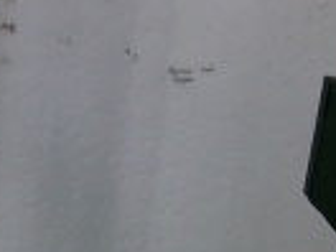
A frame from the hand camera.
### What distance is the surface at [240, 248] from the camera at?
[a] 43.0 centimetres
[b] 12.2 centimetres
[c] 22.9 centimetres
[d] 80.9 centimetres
[c]

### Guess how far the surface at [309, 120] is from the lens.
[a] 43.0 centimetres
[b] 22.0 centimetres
[b]

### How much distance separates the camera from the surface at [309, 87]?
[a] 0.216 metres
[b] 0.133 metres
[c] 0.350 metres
[a]

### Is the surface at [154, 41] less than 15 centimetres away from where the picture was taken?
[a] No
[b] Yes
[a]

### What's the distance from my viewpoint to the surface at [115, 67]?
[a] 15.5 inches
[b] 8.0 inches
[b]

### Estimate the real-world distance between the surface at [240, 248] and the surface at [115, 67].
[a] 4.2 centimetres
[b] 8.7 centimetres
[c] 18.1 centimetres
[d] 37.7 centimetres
[b]

